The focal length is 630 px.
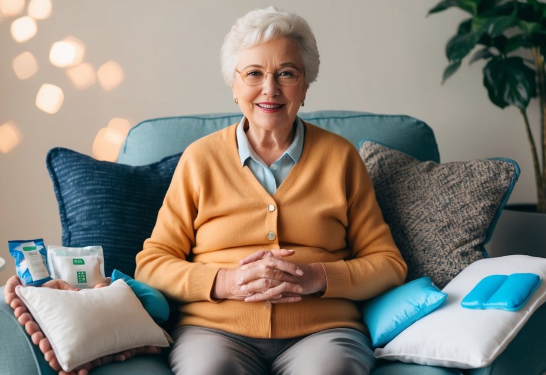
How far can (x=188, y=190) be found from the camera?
1648 millimetres

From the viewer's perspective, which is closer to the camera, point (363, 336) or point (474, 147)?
point (363, 336)

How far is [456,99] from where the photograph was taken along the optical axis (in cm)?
249

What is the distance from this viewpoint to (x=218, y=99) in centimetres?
250

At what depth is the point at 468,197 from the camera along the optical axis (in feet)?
5.72

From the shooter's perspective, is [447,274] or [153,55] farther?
[153,55]

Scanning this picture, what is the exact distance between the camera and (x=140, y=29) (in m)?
2.47

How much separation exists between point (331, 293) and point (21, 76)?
5.35 feet

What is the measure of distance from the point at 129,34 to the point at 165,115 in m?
0.34

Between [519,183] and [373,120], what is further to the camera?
[519,183]

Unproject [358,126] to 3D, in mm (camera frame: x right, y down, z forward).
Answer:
(277, -198, 2056)

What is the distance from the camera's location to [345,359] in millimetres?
1334

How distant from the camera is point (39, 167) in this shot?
8.27ft

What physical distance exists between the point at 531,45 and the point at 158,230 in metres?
1.41

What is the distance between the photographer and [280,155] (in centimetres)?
170

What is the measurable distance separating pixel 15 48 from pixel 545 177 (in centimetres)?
205

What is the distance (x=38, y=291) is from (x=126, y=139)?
0.84m

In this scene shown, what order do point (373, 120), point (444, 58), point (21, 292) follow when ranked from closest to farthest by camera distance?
point (21, 292) → point (373, 120) → point (444, 58)

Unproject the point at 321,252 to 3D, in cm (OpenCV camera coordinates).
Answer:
(12, 17, 161)

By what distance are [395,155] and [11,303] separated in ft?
3.67

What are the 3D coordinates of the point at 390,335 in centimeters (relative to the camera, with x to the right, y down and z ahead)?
(27, 35, 147)

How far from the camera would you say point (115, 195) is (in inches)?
68.9

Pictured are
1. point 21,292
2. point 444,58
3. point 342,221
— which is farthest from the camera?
point 444,58
